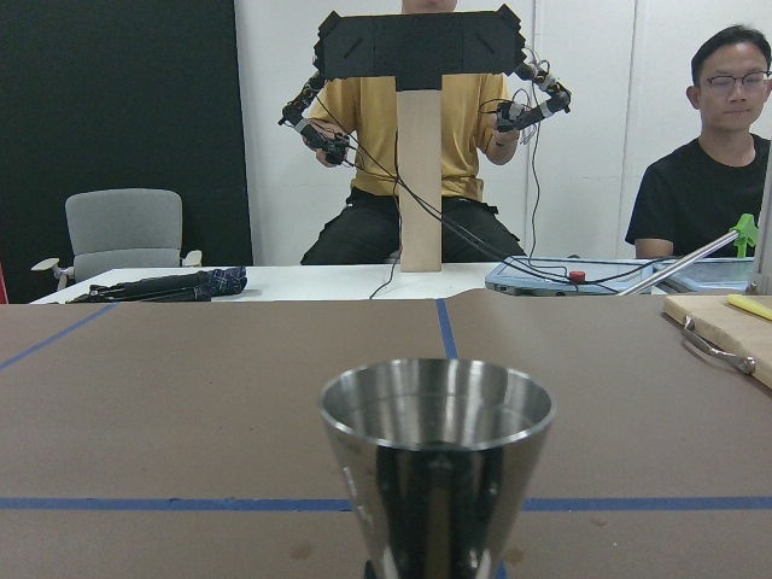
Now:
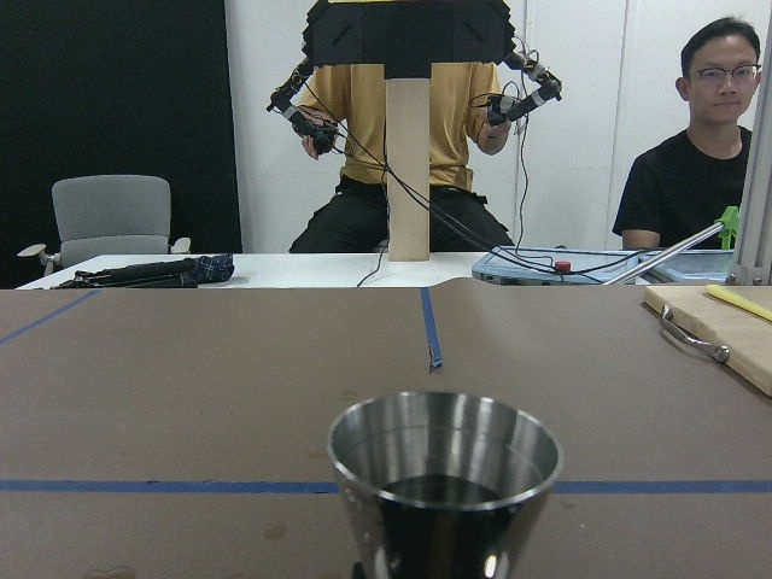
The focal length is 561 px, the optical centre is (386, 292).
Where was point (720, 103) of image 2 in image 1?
[731, 110]
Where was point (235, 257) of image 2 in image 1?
[248, 270]
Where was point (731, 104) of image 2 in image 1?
[742, 111]
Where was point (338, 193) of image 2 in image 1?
[348, 205]
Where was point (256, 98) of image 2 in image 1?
[266, 111]
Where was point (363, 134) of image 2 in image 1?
[373, 146]
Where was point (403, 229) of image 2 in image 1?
[415, 240]
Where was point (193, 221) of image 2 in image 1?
[204, 234]
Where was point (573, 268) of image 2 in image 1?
[588, 278]
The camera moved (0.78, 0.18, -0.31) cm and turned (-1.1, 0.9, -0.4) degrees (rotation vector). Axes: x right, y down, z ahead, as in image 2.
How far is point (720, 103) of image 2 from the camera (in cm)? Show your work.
In image 1: (731, 110)
Lens distortion: small
Without the rotation = (731, 110) rotated by (1.1, -0.9, 0.4) degrees = (722, 102)
Disparity in x = 722 - 720 = 2 px, too small to triangulate
Depth ≈ 143.9 cm
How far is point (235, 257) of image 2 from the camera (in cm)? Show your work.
In image 1: (248, 270)
Lens distortion: small
Without the rotation = (248, 270) rotated by (1.1, -0.9, 0.4) degrees = (239, 258)
Disparity in x = 239 - 235 = 4 px, too small to triangulate
Depth ≈ 135.0 cm
